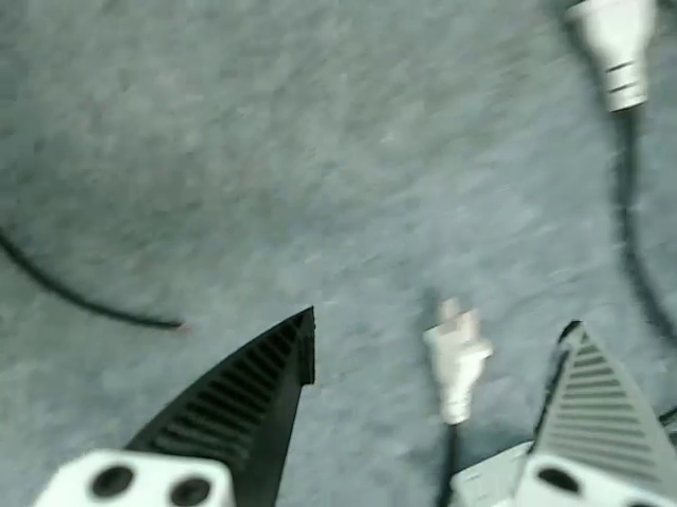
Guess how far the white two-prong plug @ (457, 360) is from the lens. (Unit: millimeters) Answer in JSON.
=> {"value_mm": 184}
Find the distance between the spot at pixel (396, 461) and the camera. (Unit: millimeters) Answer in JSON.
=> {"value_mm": 217}
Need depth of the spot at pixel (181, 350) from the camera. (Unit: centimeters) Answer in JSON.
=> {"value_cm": 21.9}
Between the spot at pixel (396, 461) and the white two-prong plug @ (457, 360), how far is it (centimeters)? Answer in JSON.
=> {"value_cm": 6.5}
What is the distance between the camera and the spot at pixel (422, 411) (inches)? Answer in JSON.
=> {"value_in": 8.3}
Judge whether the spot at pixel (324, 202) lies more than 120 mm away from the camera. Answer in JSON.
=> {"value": true}
